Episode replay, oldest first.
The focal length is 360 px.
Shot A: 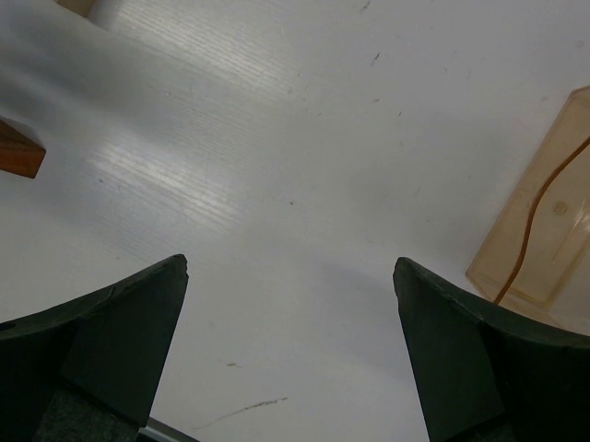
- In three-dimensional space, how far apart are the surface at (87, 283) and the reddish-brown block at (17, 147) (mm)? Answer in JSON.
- {"estimate_mm": 127}
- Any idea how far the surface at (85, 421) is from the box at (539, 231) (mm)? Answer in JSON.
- {"estimate_mm": 297}
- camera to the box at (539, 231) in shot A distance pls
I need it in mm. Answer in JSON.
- {"estimate_mm": 269}
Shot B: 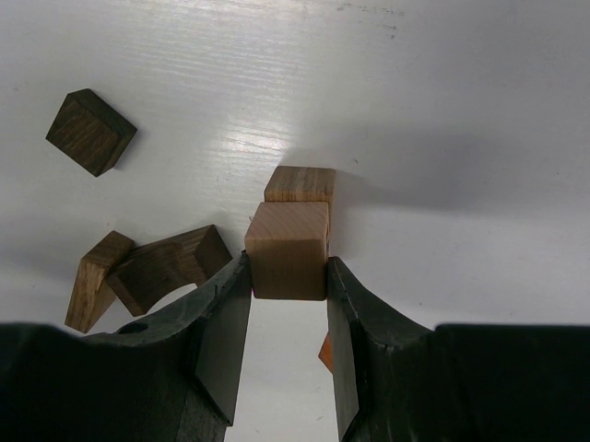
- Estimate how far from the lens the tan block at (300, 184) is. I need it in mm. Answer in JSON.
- {"estimate_mm": 161}
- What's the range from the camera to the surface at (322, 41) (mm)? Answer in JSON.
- {"estimate_mm": 152}
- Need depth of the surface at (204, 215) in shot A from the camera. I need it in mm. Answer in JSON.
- {"estimate_mm": 299}
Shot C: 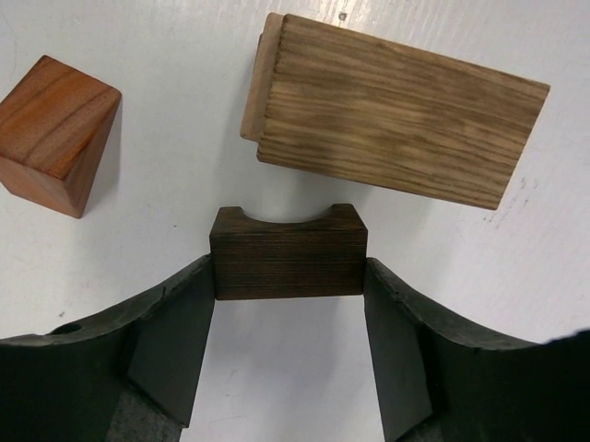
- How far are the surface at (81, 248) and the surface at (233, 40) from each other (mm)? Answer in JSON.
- {"estimate_mm": 112}
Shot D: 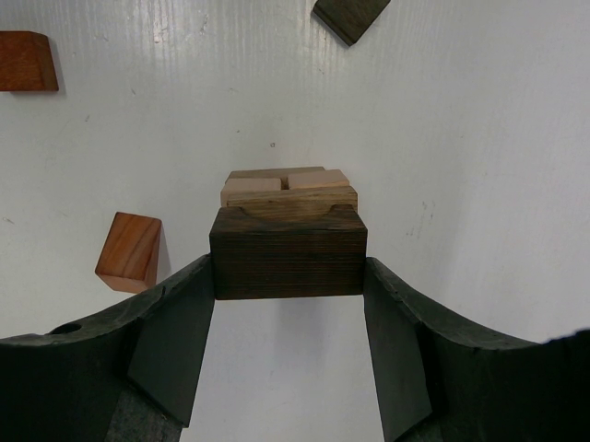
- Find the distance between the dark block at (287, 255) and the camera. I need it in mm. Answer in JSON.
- {"estimate_mm": 139}
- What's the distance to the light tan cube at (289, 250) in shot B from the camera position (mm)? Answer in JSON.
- {"estimate_mm": 133}
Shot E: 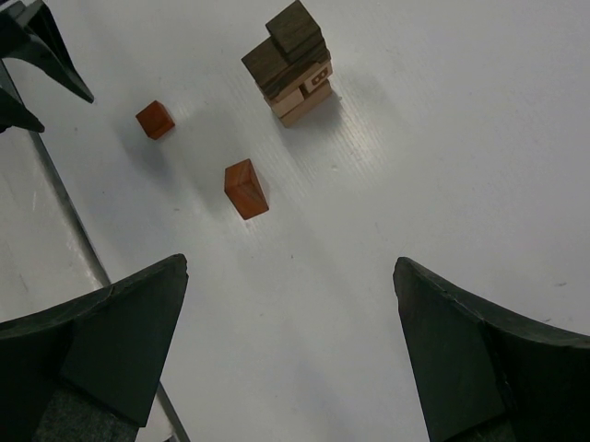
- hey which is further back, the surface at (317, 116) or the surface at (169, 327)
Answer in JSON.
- {"estimate": "surface at (317, 116)"}
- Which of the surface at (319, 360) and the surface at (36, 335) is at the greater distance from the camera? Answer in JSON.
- {"estimate": "surface at (319, 360)"}
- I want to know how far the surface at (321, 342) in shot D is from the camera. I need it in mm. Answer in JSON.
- {"estimate_mm": 280}
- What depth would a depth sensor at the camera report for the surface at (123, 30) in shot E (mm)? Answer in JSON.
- {"estimate_mm": 415}
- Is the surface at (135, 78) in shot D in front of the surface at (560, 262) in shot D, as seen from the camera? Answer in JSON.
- {"estimate": true}
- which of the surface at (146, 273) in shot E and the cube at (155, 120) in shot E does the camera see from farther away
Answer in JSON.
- {"estimate": "cube at (155, 120) in shot E"}
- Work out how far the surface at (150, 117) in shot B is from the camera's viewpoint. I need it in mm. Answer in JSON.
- {"estimate_mm": 178}
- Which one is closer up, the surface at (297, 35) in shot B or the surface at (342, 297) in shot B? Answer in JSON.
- {"estimate": "surface at (342, 297) in shot B"}
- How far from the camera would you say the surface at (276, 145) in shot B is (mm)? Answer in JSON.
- {"estimate_mm": 177}
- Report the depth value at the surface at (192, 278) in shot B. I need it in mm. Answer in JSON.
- {"estimate_mm": 206}
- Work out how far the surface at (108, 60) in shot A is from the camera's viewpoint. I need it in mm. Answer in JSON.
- {"estimate_mm": 284}
